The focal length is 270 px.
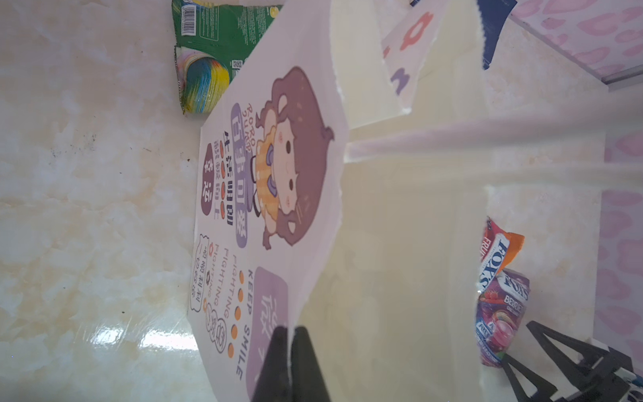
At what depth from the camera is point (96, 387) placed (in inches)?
9.96

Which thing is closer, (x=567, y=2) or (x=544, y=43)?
(x=567, y=2)

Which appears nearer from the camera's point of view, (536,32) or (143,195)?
(143,195)

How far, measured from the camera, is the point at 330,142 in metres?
0.073

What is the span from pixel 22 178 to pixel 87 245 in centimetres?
8.5

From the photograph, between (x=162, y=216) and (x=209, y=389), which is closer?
(x=162, y=216)

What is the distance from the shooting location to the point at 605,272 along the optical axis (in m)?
0.672

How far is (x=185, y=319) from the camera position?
0.954ft

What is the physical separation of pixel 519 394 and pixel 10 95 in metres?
0.760

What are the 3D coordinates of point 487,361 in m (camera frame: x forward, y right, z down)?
(0.497, 0.271, 0.248)

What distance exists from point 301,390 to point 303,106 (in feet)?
0.243

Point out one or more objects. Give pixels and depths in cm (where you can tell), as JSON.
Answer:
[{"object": "cord handle", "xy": [494, 133]}, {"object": "glossy floor", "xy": [52, 207], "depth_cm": 23.6}]

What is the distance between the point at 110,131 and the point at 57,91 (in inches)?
2.39

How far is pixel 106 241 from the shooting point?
0.843 ft

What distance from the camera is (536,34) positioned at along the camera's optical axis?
1.986 feet

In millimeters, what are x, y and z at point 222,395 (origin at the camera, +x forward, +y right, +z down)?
(142, -54, 97)

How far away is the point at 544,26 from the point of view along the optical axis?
610 mm

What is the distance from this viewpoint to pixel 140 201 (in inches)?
10.68
